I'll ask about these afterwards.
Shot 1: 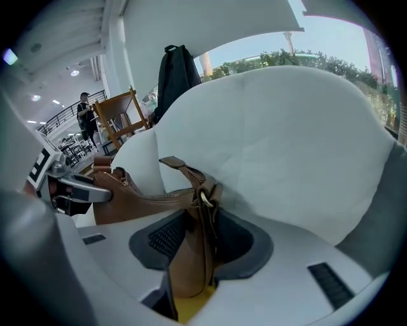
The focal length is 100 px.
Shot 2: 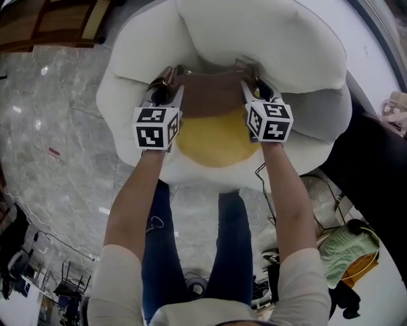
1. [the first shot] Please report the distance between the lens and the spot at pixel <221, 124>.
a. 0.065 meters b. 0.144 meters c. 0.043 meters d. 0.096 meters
b.
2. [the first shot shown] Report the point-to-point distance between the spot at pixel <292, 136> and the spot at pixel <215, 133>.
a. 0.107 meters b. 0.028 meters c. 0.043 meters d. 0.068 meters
a.
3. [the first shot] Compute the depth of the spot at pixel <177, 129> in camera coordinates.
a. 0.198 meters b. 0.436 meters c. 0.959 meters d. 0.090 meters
a.
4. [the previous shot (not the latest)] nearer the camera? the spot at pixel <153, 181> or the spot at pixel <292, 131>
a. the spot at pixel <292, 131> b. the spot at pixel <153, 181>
a.
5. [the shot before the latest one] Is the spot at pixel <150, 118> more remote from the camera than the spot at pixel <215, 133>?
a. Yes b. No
a.
